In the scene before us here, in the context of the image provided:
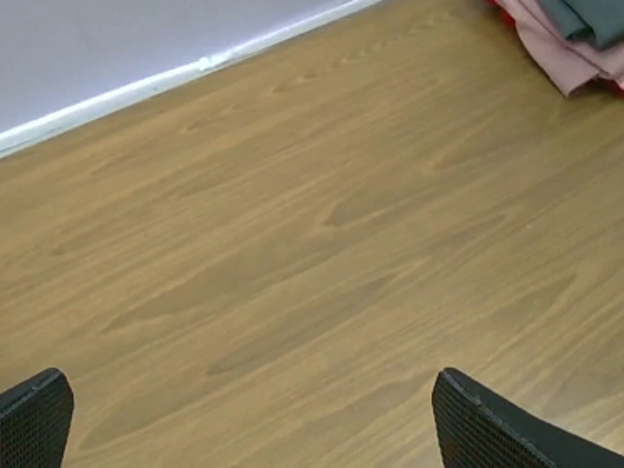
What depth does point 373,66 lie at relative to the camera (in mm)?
663

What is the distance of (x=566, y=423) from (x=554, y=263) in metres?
0.131

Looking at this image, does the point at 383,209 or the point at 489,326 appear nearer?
the point at 489,326

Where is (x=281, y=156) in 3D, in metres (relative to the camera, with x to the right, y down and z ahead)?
(-0.027, -0.067, 0.579)

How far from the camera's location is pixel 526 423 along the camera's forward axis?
10.6 centimetres

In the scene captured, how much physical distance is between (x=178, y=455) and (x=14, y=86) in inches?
15.24

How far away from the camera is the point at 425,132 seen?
595 mm

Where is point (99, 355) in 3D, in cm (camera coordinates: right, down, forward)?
(-14.9, 8.5, 44.7)

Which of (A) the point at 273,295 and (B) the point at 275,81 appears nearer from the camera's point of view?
(A) the point at 273,295

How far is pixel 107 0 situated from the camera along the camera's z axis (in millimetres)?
598

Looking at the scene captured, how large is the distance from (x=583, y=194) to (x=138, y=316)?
36.1 cm

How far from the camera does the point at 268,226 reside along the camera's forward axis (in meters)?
0.524

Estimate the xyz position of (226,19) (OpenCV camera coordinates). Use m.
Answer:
(-0.087, -0.215, 0.678)

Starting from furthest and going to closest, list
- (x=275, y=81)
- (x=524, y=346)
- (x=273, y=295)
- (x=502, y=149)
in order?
(x=275, y=81), (x=502, y=149), (x=273, y=295), (x=524, y=346)

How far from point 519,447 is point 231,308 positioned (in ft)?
1.262

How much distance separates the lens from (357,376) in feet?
1.415

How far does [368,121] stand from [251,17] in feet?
0.612

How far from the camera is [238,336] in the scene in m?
0.455

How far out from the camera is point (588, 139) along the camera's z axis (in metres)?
0.583

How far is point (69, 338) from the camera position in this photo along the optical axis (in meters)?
0.457

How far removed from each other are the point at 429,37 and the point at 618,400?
1.368 ft

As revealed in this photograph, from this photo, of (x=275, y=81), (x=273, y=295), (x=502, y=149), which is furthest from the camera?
(x=275, y=81)

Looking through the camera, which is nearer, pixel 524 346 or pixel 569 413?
pixel 569 413
